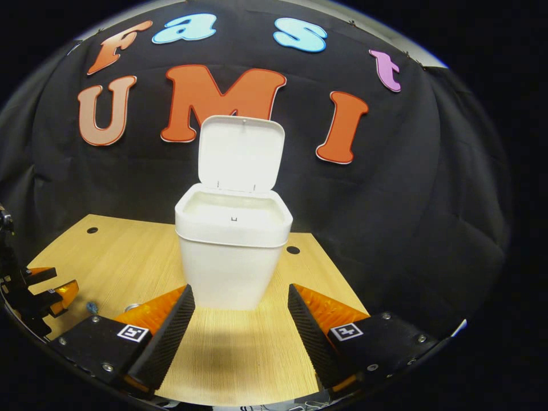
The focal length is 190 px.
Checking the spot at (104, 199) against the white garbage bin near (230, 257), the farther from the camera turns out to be the spot at (104, 199).
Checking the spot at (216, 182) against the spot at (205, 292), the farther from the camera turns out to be the spot at (216, 182).
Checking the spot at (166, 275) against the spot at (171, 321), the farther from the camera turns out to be the spot at (166, 275).
